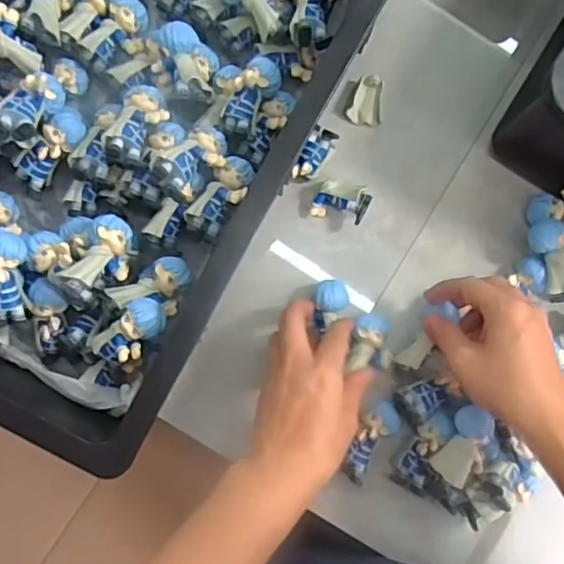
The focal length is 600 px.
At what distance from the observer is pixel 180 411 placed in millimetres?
472

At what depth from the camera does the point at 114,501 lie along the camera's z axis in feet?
4.152

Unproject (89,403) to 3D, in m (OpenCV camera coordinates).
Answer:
(-0.130, 0.082, 0.407)

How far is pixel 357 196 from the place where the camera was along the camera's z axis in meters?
0.446

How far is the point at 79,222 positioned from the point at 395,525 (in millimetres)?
324

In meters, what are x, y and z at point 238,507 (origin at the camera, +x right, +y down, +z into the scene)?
(-0.024, 0.127, 0.333)

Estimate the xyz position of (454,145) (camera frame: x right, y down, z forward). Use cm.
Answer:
(13.9, -11.0, 47.6)

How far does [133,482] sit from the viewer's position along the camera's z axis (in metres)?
1.274

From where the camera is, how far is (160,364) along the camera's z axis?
1.239 ft

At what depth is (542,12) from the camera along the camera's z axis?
474 millimetres

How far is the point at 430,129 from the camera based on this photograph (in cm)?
47.8

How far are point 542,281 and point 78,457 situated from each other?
344 millimetres

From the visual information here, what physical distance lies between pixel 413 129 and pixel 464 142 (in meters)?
0.042

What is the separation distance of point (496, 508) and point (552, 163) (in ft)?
0.855

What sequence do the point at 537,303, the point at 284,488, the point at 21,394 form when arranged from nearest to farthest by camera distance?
the point at 284,488
the point at 21,394
the point at 537,303

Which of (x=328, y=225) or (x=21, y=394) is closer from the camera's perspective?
(x=21, y=394)

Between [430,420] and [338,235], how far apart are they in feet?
0.521

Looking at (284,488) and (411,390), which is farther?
(411,390)

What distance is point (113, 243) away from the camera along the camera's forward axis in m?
0.402

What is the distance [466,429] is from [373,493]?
0.286 ft

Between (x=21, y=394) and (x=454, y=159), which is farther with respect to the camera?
(x=454, y=159)

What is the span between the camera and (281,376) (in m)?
0.383

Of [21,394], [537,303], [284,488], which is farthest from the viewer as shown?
[537,303]
